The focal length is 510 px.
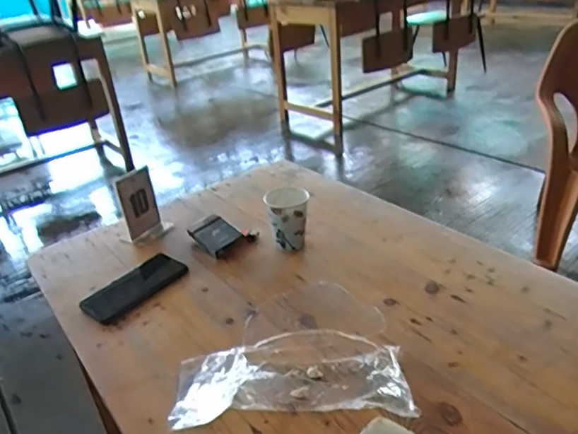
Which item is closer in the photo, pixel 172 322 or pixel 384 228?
pixel 172 322

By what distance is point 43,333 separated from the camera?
1722 mm

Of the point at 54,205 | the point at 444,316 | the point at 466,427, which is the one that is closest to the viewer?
the point at 466,427

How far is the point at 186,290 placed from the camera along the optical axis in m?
0.785

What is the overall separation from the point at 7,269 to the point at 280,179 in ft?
5.294

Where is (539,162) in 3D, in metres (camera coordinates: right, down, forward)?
(1.239, -0.267, 2.510)

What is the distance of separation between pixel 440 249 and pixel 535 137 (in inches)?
84.41

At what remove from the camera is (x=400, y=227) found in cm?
89.3

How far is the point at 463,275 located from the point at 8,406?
1.309 metres

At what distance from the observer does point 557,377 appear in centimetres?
57.5

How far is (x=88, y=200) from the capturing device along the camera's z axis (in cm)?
268.8

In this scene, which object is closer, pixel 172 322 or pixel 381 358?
pixel 381 358

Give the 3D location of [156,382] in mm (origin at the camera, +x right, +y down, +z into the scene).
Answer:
(-166, 207, 635)

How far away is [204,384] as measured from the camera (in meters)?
0.607

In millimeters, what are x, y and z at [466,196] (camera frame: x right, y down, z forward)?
(817, -96, 2342)

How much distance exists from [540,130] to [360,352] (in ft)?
7.926

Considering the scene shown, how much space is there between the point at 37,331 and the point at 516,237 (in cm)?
174.7

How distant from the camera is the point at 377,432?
1.719 feet

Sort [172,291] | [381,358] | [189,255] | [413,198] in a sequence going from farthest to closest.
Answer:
[413,198] > [189,255] > [172,291] > [381,358]

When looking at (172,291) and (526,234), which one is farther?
(526,234)

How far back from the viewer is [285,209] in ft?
2.682

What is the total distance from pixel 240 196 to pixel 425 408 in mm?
629

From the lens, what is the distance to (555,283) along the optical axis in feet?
2.351
